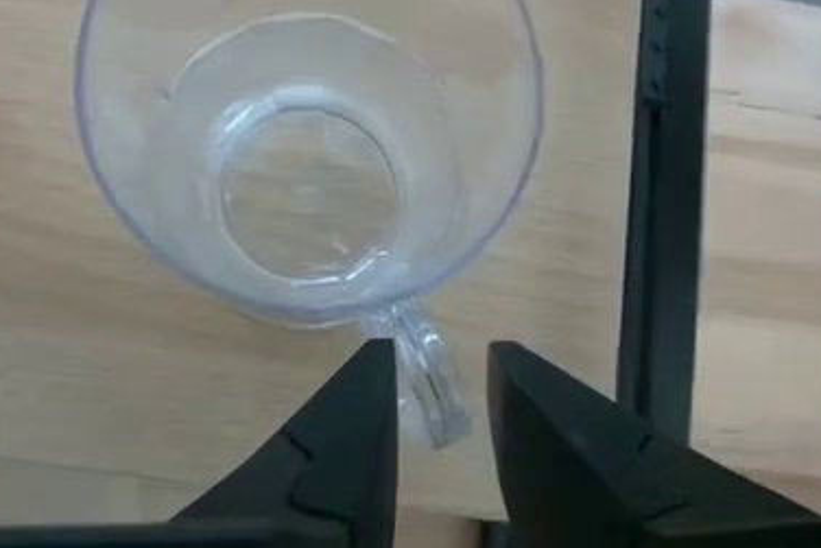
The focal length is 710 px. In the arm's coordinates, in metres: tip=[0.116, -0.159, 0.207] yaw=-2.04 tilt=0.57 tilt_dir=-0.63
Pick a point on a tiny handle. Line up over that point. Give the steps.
Tiny handle: pixel (435, 422)
Going straight down, the gripper lands at: (403, 382)
Gap right in the picture ≈ 0.009 m
Gap up in the picture ≈ -0.010 m
Picture right, in the arm's axes = (cos(yaw), sin(yaw)) = (cos(-2.04), sin(-2.04)) = (-0.452, -0.892)
Picture up, in the arm's axes = (-sin(yaw), cos(yaw)) = (0.892, -0.452)
Move = gap right × picture right + gap up × picture up = 0.009 × (-0.452, -0.892) + (-0.010) × (0.892, -0.452) = (-0.013, -0.004) m
Target = tip + move = (0.116, -0.159) + (-0.013, -0.004) = (0.103, -0.163) m
Length of the move = √((-0.013)² + (-0.004)²) = 0.014 m
Lined up before moving (within 0.02 m)? 0.014 < 0.02, so yes
